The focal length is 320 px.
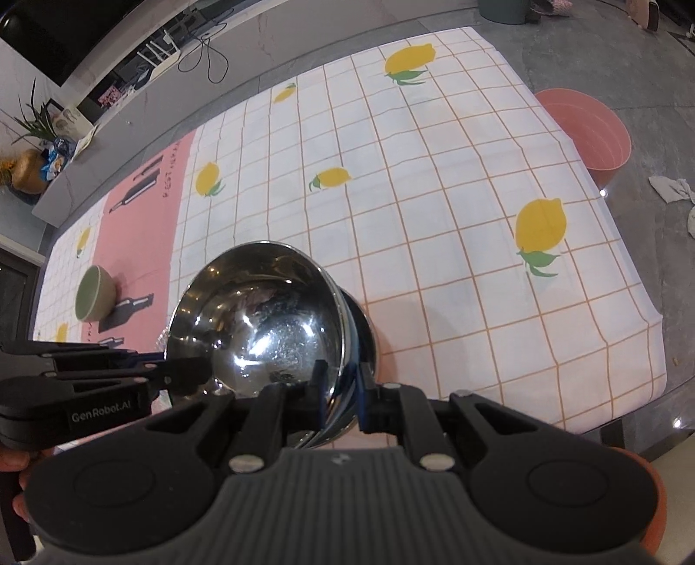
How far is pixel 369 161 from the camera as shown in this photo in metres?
0.354

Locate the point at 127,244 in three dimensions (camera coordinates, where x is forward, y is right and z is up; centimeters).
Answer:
(49.6, -39.3, 8.9)

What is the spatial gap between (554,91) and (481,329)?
1.997 ft

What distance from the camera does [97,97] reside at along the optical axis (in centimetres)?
130.3

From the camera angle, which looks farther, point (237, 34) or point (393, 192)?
point (237, 34)

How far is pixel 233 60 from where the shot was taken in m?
1.167

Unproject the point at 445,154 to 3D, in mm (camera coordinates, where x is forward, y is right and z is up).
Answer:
(322, 112, 152)

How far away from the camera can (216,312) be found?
0.194 metres

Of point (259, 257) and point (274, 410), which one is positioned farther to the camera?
point (259, 257)

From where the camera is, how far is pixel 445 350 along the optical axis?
0.263 metres

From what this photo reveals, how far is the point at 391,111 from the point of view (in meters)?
0.370

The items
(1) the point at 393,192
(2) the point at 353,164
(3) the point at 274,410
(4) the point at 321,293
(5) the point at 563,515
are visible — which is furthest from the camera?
(2) the point at 353,164

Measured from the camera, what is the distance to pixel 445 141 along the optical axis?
1.073 ft

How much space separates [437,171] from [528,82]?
89.1 cm

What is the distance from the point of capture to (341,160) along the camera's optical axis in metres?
0.369

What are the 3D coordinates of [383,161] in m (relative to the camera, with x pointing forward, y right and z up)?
(0.347, 0.046, 0.150)

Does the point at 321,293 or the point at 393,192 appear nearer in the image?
the point at 321,293

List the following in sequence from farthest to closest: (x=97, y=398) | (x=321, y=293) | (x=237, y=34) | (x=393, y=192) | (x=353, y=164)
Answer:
1. (x=237, y=34)
2. (x=353, y=164)
3. (x=393, y=192)
4. (x=321, y=293)
5. (x=97, y=398)

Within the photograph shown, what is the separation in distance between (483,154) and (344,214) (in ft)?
0.548

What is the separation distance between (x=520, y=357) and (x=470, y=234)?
12.1 cm

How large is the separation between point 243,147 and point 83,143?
1807 mm

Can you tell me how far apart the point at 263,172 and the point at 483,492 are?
438 mm

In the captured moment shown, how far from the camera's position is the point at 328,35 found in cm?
114.2
